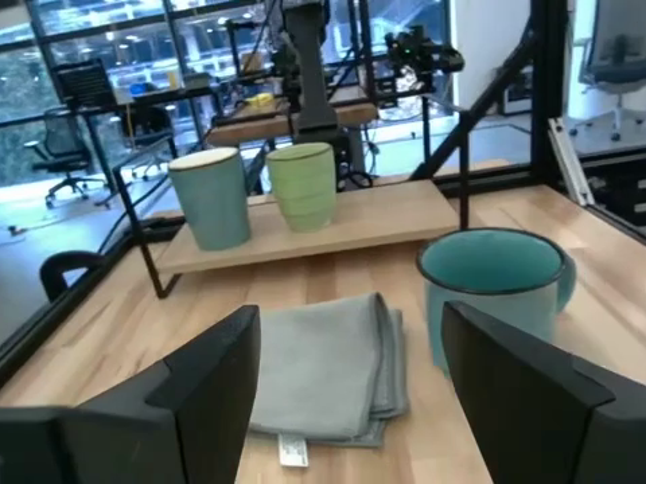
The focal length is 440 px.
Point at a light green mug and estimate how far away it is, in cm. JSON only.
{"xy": [303, 184], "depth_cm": 55.5}
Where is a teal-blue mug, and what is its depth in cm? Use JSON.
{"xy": [495, 274], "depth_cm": 38.3}
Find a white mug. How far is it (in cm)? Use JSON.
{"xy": [210, 199], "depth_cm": 55.0}
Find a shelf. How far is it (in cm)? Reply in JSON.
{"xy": [385, 221], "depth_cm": 58.6}
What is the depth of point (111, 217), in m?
3.921
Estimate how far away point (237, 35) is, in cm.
365.6
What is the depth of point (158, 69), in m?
4.030
